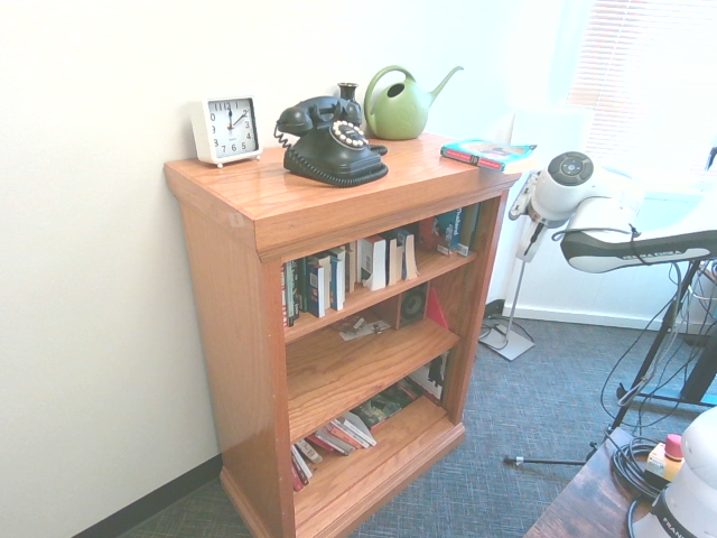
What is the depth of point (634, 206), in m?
0.745
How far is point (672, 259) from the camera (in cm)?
66.5
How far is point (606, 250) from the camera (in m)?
0.715
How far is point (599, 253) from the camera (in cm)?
72.5
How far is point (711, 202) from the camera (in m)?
0.600
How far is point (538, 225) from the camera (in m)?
0.887
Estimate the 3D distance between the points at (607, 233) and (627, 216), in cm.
5.2
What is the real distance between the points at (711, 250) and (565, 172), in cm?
23.7
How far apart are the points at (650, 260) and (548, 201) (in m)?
0.187
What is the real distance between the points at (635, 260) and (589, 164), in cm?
17.3
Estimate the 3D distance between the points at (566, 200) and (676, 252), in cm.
18.5
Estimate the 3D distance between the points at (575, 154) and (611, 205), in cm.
10.5
